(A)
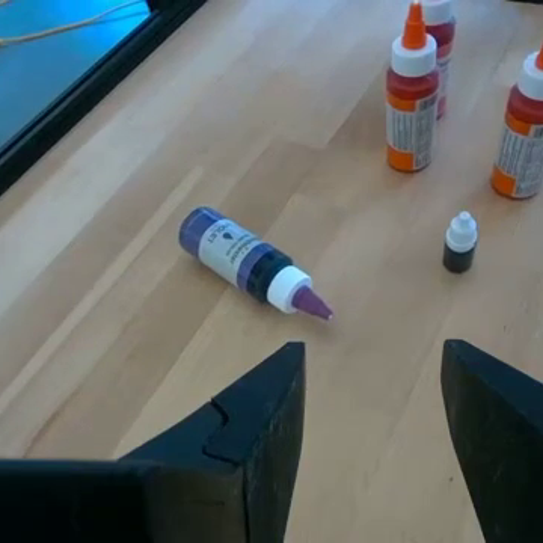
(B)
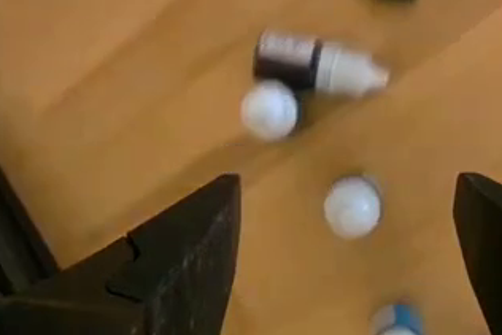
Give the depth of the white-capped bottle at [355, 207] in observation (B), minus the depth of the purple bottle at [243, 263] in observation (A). -12.8 centimetres.
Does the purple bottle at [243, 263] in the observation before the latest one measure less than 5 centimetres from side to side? Yes.
